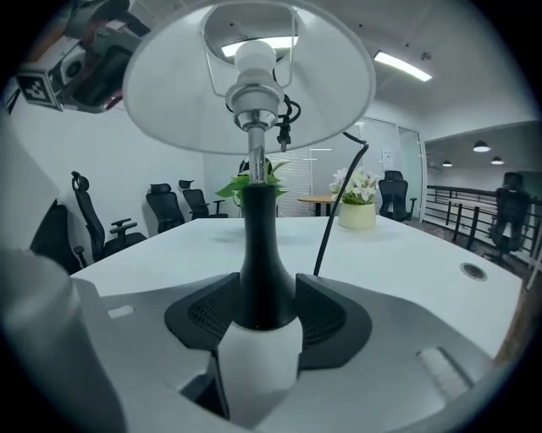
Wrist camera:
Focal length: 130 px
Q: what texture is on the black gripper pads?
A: small dotted mesh
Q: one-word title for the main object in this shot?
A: Lamp
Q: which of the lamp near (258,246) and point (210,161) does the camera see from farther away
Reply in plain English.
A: Point (210,161), I'd say.
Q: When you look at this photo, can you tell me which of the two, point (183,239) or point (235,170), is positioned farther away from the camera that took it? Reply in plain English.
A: I think point (235,170).
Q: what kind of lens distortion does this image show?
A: fisheye, with dark rounded corners
